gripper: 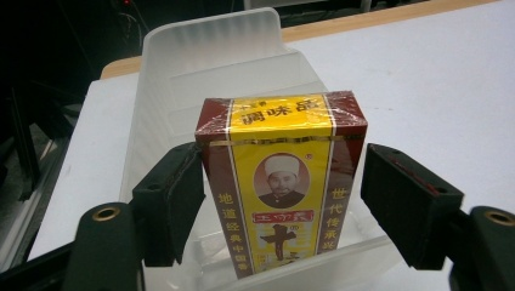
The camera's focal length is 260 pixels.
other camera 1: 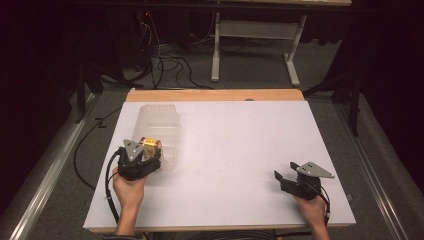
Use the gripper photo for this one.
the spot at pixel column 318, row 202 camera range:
0.100 meters
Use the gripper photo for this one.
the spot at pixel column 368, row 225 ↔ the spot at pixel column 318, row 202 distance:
0.108 meters
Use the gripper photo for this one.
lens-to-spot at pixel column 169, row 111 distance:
0.218 meters
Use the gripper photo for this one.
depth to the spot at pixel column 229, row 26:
0.252 meters
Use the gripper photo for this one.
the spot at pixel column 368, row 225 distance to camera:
0.186 meters
